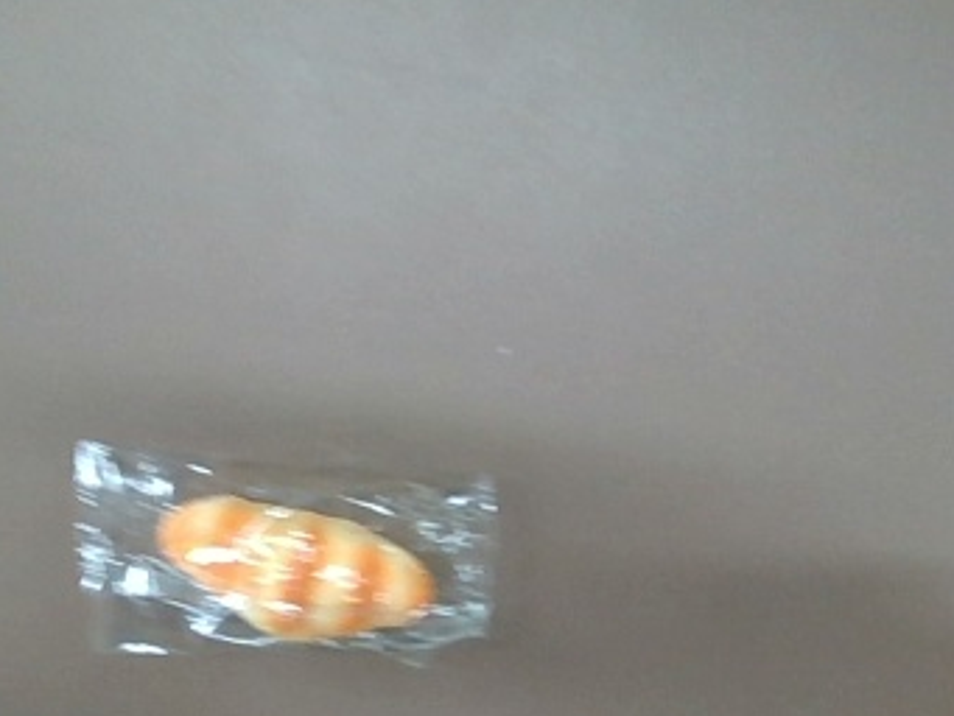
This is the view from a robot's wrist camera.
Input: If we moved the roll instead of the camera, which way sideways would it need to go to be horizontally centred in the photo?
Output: right
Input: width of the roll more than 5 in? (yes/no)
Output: No.
